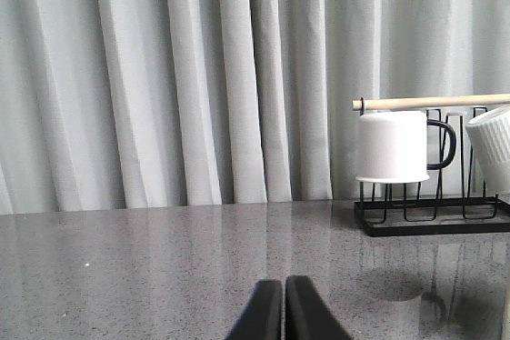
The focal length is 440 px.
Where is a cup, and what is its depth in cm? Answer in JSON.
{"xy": [391, 154], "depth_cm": 55.0}
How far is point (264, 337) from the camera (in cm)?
8.4
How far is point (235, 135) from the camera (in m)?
0.75
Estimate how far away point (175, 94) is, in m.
0.75
